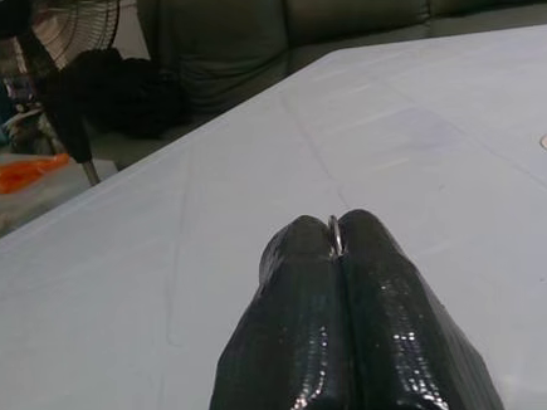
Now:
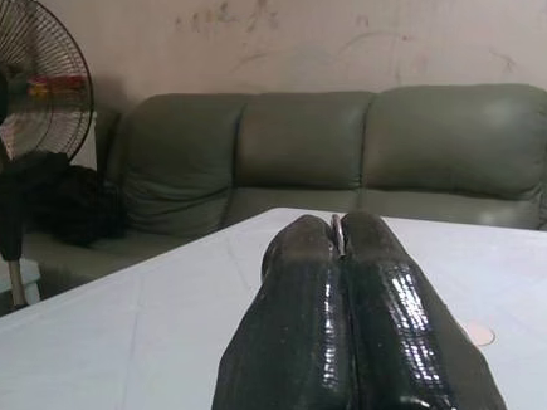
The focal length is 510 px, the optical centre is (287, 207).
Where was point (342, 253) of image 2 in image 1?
on the gripper
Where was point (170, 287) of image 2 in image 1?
[219, 152]
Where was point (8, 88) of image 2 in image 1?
out of view
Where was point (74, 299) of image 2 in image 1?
[121, 182]
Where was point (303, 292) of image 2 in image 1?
on the gripper
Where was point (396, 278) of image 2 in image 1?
on the gripper
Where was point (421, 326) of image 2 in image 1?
on the gripper
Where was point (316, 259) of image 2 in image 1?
on the gripper
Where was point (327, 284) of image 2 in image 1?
on the gripper
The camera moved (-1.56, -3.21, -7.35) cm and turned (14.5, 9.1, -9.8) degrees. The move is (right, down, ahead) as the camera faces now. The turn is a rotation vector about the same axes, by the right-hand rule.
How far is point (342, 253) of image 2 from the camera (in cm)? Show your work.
In image 1: it moves with the camera, so can't triangulate
Depth ≈ 8.4 cm
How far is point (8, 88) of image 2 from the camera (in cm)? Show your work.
In image 1: out of view, so can't triangulate
Depth ≈ 94.5 cm
